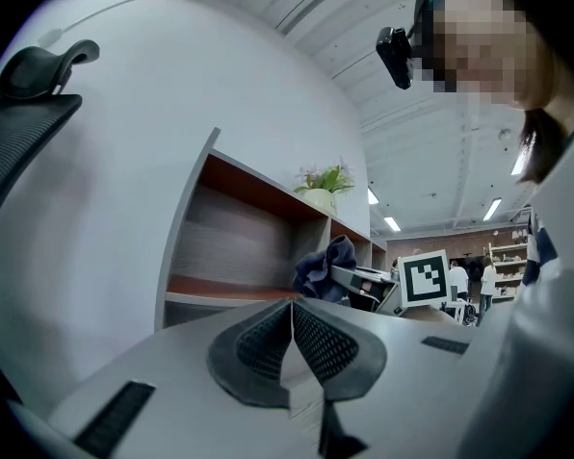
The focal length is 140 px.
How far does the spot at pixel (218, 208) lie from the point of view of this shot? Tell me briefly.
The spot at pixel (218, 208) lies at roughly 32.7 cm from the camera.
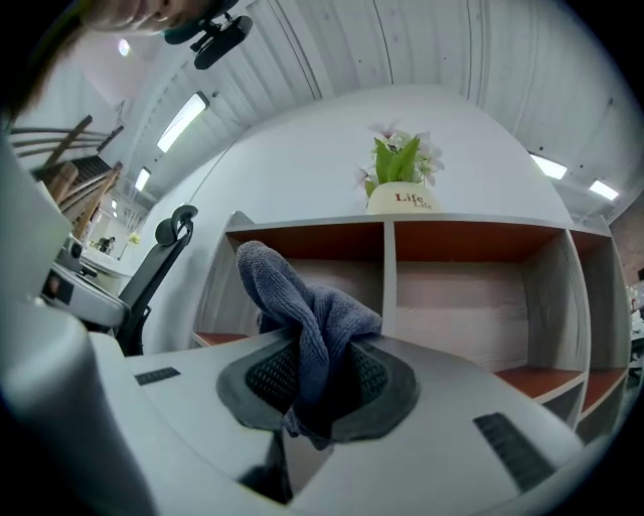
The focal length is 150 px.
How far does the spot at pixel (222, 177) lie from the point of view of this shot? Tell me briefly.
The spot at pixel (222, 177) lies at roughly 91.3 cm from the camera.
